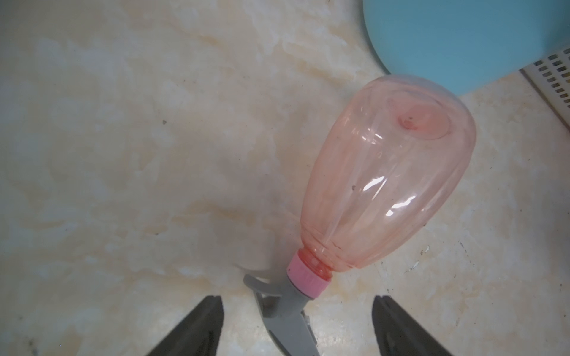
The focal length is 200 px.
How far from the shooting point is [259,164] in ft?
0.50

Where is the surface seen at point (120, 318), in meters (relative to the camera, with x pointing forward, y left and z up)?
(0.116, 0.100, -0.072)

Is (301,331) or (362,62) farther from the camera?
(362,62)

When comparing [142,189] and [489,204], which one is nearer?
[142,189]

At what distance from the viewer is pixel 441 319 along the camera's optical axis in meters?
0.19

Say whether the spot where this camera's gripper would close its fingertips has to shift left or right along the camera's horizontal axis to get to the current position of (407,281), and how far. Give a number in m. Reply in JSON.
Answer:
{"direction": "right", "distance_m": 0.107}

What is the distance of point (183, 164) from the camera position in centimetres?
13.5

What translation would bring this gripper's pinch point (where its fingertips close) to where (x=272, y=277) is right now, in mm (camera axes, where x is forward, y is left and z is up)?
(50, 13, -12)

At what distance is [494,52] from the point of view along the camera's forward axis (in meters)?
0.14

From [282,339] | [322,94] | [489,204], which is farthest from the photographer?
[489,204]

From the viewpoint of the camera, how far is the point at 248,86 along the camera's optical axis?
6.11 inches

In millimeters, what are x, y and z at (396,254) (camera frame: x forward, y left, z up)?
(183, -96, -58)

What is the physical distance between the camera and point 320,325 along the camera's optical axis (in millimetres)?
153

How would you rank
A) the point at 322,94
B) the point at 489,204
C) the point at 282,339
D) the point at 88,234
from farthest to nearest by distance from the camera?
the point at 489,204
the point at 322,94
the point at 282,339
the point at 88,234

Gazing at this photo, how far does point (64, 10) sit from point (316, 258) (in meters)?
0.21

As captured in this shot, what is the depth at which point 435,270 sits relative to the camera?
0.643 ft

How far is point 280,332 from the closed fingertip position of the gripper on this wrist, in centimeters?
6.7

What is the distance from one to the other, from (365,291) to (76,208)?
20.7 cm

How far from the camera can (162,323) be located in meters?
0.12

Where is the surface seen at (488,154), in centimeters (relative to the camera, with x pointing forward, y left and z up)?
(24.1, -23.9, 3.8)

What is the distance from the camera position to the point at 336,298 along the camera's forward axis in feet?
0.53

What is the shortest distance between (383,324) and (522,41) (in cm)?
18.7

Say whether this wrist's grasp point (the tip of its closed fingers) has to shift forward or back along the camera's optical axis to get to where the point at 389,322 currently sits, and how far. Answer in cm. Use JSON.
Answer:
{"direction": "back", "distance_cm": 1.9}

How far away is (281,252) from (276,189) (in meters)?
0.04

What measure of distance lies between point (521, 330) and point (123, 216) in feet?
1.33

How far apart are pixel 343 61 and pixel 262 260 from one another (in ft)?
0.59

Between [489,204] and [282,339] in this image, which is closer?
[282,339]
